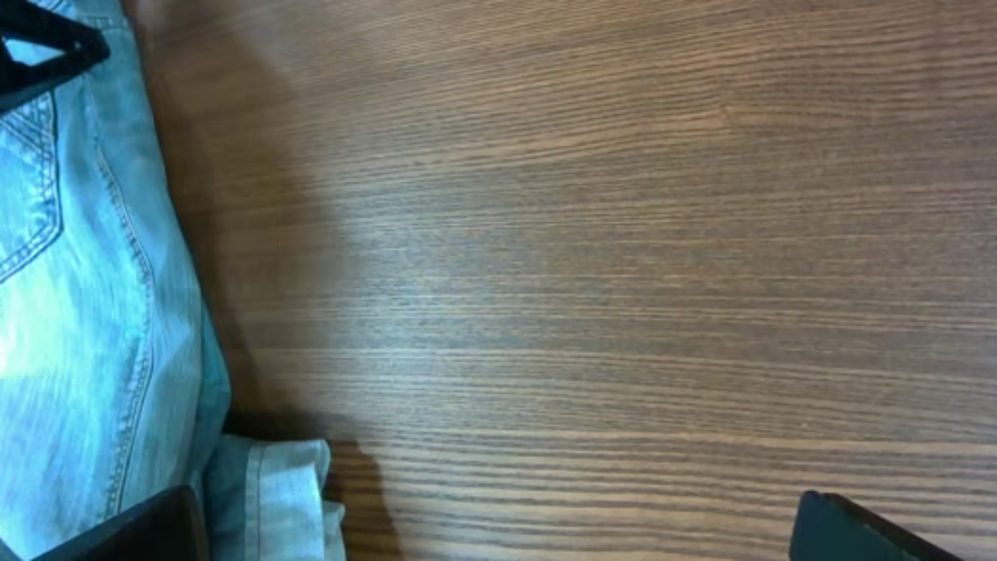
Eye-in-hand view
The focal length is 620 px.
**Question:** Is the denim positioned to the left or right of the gripper in this frame? Reply in plain English.
**Answer:** Hmm, left.

**Question:** How far in front of the end effector tip, along its axis, is the denim? Reply in plain English.
**Answer:** Close to 0.191 m.

